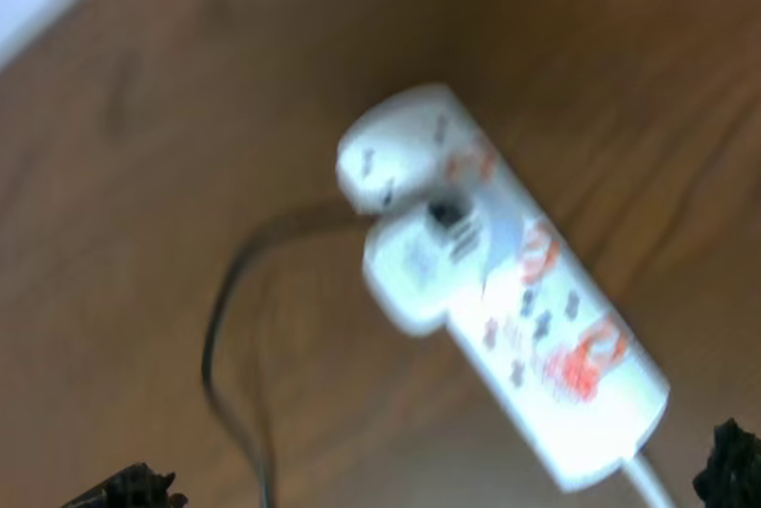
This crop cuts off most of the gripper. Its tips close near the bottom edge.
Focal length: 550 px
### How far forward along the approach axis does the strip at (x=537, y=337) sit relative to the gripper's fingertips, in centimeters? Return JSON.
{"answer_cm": 15.6}

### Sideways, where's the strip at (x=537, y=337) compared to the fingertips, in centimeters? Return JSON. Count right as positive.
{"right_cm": 5.7}

